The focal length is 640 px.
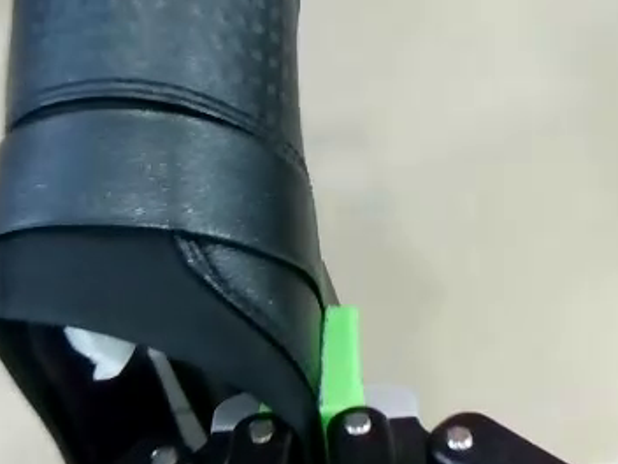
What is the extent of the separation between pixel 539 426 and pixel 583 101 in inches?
7.97

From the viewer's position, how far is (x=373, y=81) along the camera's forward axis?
346mm

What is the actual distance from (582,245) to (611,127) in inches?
2.93

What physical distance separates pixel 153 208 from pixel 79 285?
18 mm

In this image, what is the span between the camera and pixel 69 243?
0.104 m

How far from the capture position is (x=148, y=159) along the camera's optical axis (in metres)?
0.108

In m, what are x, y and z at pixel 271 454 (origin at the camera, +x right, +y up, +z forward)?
(-0.006, -0.038, 0.104)

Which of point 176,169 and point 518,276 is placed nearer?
point 176,169

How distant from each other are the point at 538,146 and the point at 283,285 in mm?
283

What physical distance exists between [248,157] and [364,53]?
24.6 cm

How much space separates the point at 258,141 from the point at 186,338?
1.56 inches

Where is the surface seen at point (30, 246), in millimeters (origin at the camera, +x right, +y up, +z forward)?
(-49, -3, 105)

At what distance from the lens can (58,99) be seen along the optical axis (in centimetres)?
11.2

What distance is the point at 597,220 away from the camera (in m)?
0.362

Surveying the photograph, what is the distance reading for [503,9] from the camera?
1.132ft

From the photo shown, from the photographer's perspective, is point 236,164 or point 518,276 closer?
point 236,164

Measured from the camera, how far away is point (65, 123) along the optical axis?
0.360 ft

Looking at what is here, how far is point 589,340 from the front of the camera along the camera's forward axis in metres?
0.369

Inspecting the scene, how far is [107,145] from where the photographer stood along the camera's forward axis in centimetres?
10.8

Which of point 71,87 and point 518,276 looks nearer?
point 71,87

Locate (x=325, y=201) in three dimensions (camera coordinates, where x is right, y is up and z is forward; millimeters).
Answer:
(9, 17, 352)
